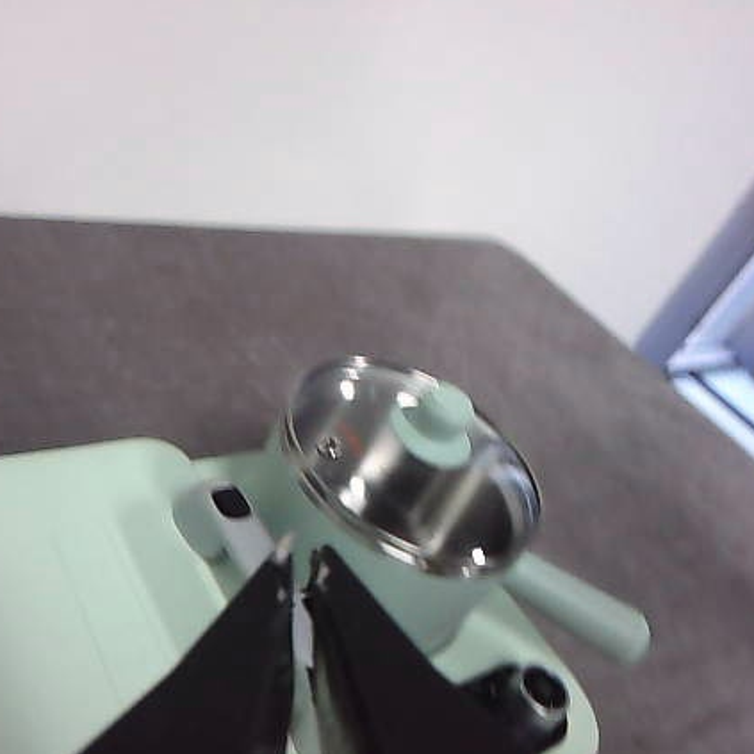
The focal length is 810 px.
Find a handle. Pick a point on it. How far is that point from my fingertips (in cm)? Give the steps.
Where the fingertips would meet: pixel (308, 574), depth ≈ 12.3 cm
Handle: pixel (580, 606), depth ≈ 45.7 cm
Ahead = object depth - fingertip depth = 45.7 - 12.3 = 33.4 cm
Right of the fingertips ≈ 15.5 cm
Down from the fingertips ≈ 9.8 cm
Straight-line distance = sqrt(ahead^2 + right^2 + down^2) = sqrt(33.4^2 + 15.5^2 + 9.8^2) = 38.1 cm
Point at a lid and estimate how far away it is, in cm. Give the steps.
Pixel: (393, 451)
Opposite edges: (289, 404), (534, 527)
Span in the image = sqrt((534 - 289)^2 + (527 - 404)^2) = 274 px
Real span ≈ 15.1 cm
Distance = focal length * real span / span in the image = 810 * 15.1 / 274 = 44.6 cm
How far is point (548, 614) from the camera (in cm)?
46.3
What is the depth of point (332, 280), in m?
0.902
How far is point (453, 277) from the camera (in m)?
1.028
